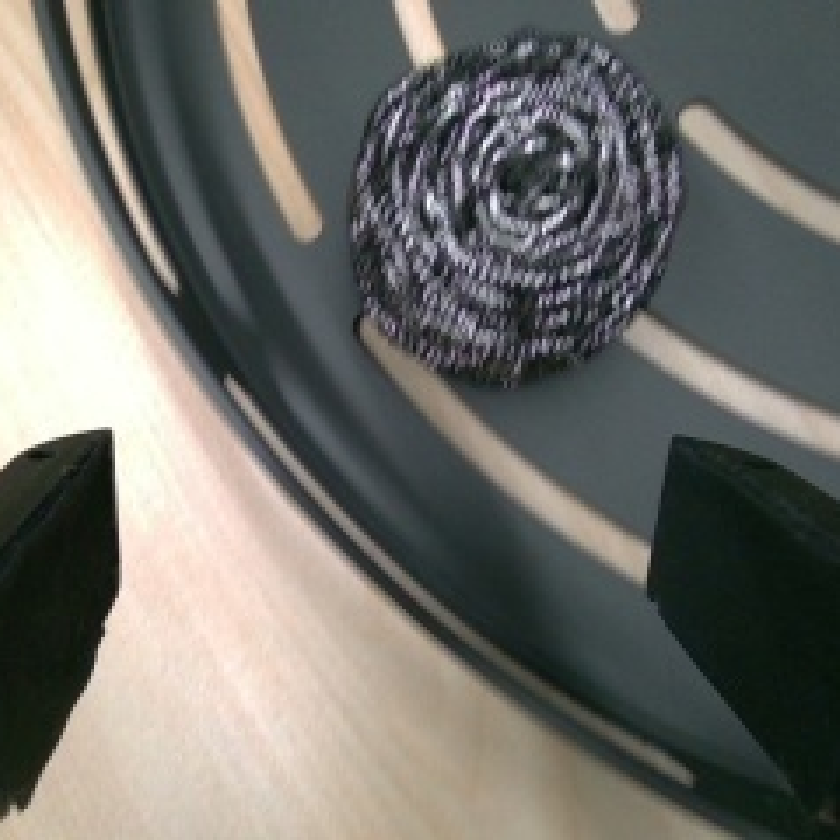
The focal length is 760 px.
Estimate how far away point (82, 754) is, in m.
0.177
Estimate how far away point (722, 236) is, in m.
0.157
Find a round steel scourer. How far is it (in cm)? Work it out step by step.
Position in the image: (519, 162)
Edges: (351, 208), (680, 208)
Size in pixels = 680 - 351 = 329 px
Actual size ≈ 5.6 cm
Distance from the camera = focal length × actual size / size in pixels = 760 × 5.6 / 329 = 12.9 cm
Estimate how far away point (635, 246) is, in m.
0.127
